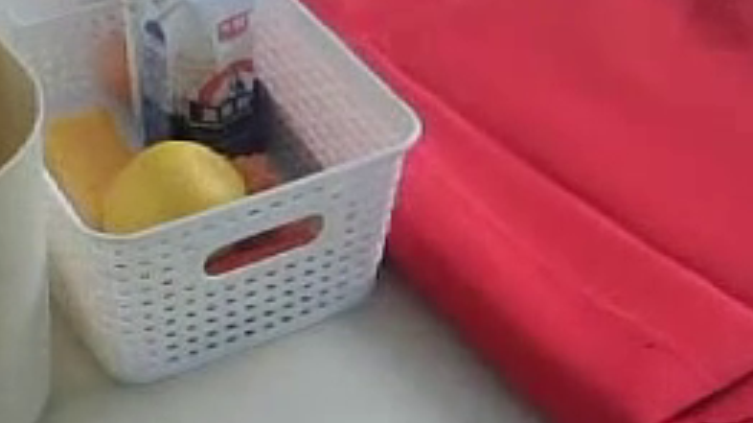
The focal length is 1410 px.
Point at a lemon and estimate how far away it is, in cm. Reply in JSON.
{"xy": [173, 179], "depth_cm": 58.0}
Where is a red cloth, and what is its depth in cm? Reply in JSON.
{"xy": [708, 191], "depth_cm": 65.3}
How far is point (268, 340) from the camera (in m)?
0.59
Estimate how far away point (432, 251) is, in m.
0.61
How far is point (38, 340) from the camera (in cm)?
53.0
